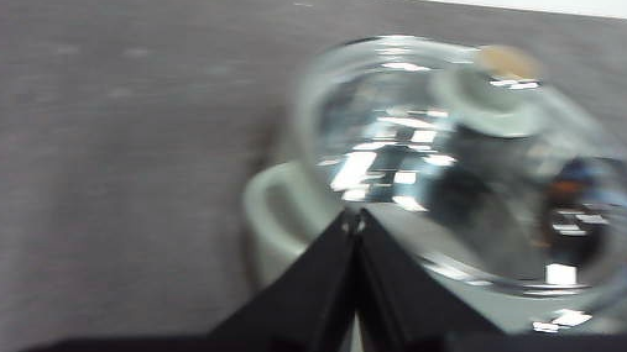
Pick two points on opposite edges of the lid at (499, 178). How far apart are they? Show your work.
True span ≈ 22.8 cm
Edge pixels: (335, 48), (617, 271)
Span in pixels = √((617 − 335)² + (271 − 48)²) = 360 px
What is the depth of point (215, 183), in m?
0.47
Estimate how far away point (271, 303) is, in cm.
8.8
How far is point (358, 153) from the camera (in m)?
0.43
